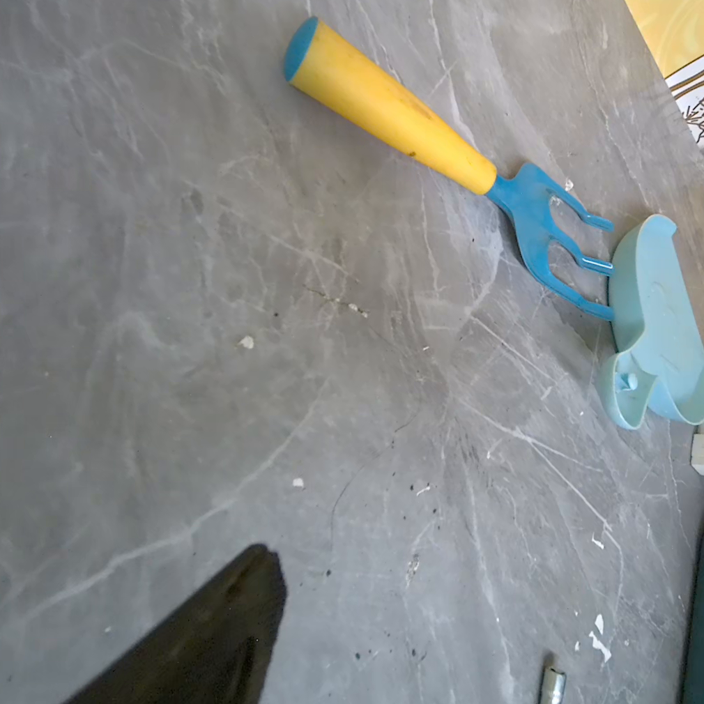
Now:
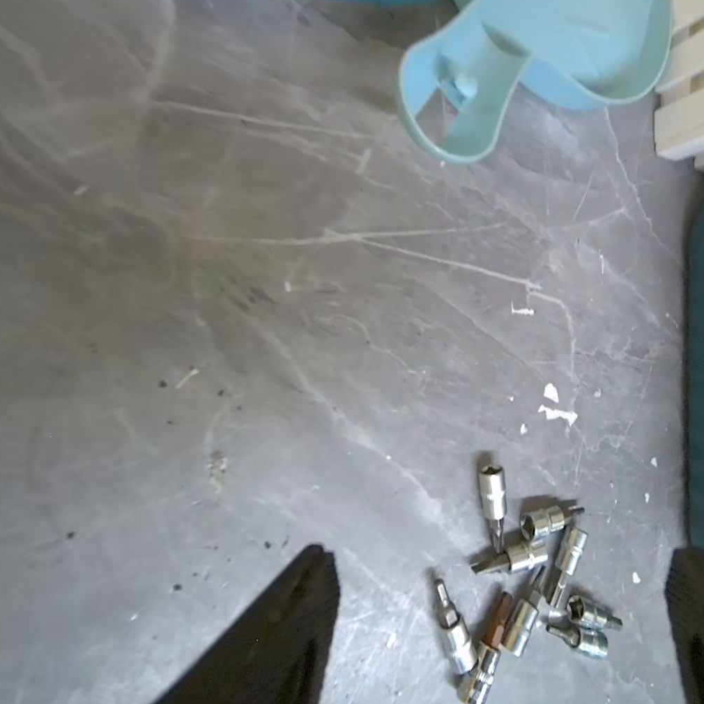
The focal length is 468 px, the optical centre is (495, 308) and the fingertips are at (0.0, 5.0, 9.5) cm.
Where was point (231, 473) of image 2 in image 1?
[417, 577]
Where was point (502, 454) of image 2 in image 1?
[560, 661]
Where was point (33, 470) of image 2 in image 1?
[334, 512]
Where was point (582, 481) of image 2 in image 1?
out of view
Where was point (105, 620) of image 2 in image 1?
[314, 658]
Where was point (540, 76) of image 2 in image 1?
[651, 387]
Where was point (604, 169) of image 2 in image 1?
[661, 460]
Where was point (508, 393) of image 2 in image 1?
[576, 607]
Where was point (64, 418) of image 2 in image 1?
[361, 483]
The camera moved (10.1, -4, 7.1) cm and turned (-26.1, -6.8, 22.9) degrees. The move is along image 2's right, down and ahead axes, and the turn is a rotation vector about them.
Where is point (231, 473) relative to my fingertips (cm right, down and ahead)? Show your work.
In image 1: (417, 577)
Lens distortion: small
With the camera's turn undone = (417, 577) rotated by (26.1, 6.8, -22.9) degrees = (536, 341)
Disparity in x = 536 - 231 = 305 px
Pixels from centre = 536 - 495 = 41 px
Depth = (focal length * move right - pixels from centre * move ahead) / disparity = (468 * 10.1 - 41 * 7.1) / 305 = (4726.8 - 291.1) / 305 = 4435.7 / 305 = 14.5 cm
Right of the camera: about -8.2 cm
Down from the camera: about 4.8 cm
Offset = (right, down, depth) - fingertips = (-8.2, 4.8, 14.5) - (0.0, 5.0, 9.5) = (-8.2, -0.2, 5.0) cm
Between the fingers? no
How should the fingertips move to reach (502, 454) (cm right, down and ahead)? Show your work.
In image 1: (560, 661)
Lens distortion: small
With the camera's turn undone = (560, 661) rotated by (26.1, 6.8, -22.9) degrees = (676, 357)
Disparity in x = 676 - 502 = 174 px
Pixels from centre = 676 - 495 = 181 px
Depth = (focal length * move right - pixels from centre * move ahead) / disparity = (468 * 10.1 - 181 * 7.1) / 174 = (4726.8 - 1285.1) / 174 = 3441.7 / 174 = 19.8 cm
Right of the camera: about 0.3 cm
Down from the camera: about 5.8 cm
Offset = (right, down, depth) - fingertips = (0.3, 5.8, 19.8) - (0.0, 5.0, 9.5) = (0.3, 0.8, 10.3) cm
Between the fingers? no
